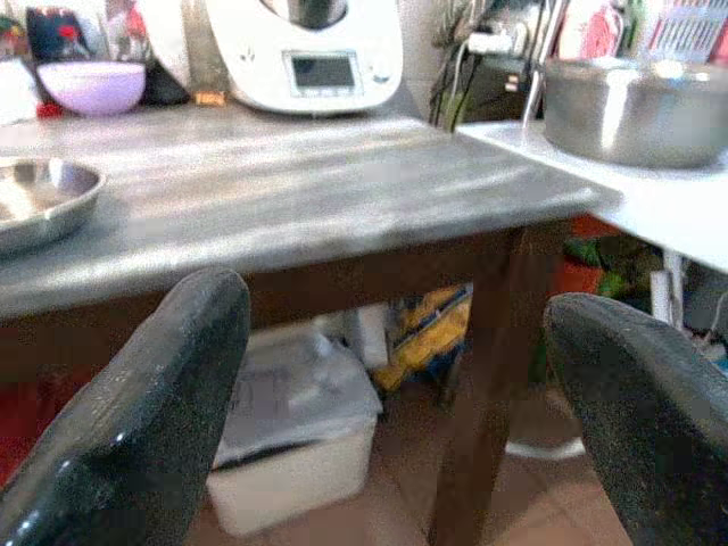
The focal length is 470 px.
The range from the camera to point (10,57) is 645 millimeters.
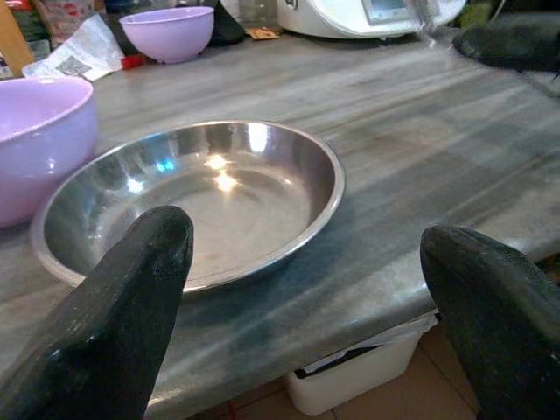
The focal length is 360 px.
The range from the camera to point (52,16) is 478 millimeters.
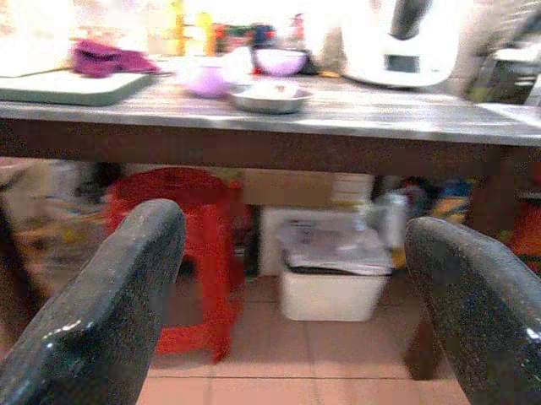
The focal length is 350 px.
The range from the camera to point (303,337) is 1038 millimeters.
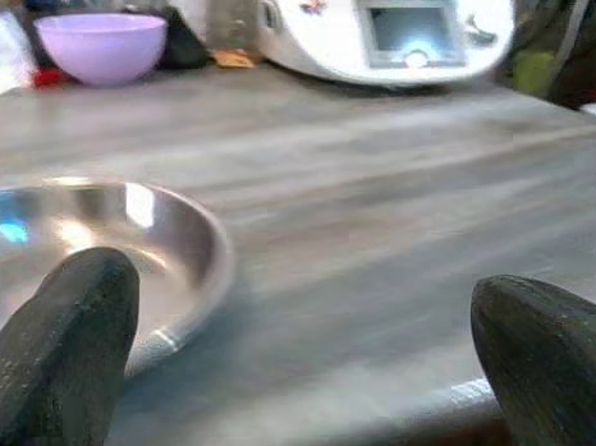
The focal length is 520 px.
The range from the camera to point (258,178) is 369 millimeters.
